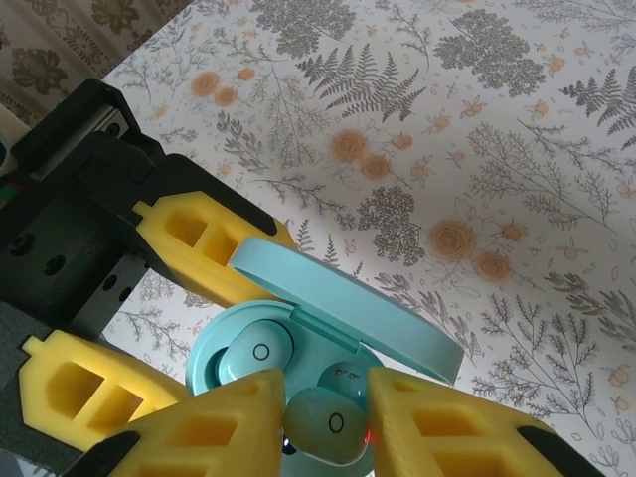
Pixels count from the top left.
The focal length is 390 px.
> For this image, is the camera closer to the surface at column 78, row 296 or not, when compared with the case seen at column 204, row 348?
No.
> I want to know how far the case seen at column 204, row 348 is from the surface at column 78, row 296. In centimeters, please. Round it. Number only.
6
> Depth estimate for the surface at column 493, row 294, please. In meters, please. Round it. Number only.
0.33
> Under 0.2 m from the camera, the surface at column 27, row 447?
Yes.
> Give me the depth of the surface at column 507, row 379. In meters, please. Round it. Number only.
0.31
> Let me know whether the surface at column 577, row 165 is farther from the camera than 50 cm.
No.
